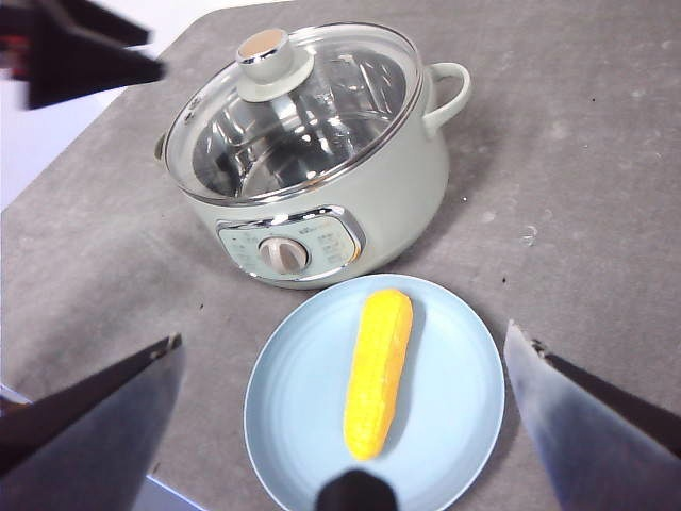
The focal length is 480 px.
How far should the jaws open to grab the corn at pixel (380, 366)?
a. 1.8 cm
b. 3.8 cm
b. 3.8 cm
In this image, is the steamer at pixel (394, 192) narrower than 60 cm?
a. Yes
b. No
a. Yes
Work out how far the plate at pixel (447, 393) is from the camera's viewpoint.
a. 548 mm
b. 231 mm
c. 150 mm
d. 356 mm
d. 356 mm
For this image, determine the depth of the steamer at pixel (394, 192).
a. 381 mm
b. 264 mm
a. 381 mm
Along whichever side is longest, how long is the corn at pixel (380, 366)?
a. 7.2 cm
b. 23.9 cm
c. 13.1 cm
c. 13.1 cm
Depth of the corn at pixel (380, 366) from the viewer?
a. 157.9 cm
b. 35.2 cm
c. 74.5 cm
b. 35.2 cm
